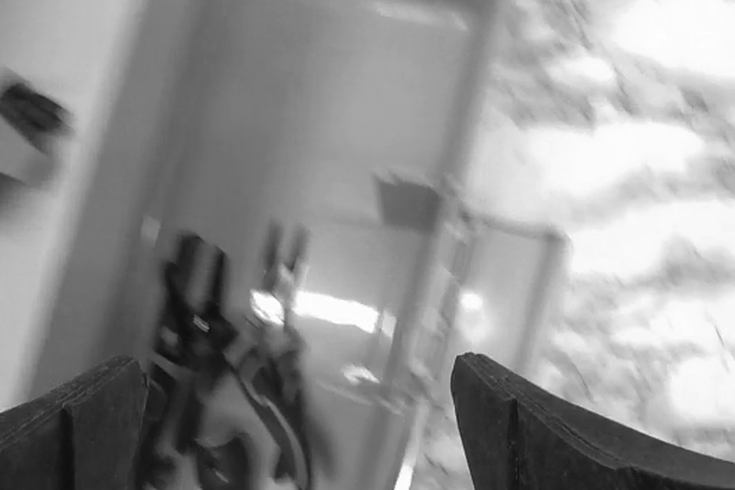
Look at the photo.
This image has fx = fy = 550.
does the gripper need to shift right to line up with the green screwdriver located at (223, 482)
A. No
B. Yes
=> A
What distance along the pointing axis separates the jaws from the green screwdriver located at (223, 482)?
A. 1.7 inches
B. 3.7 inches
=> A
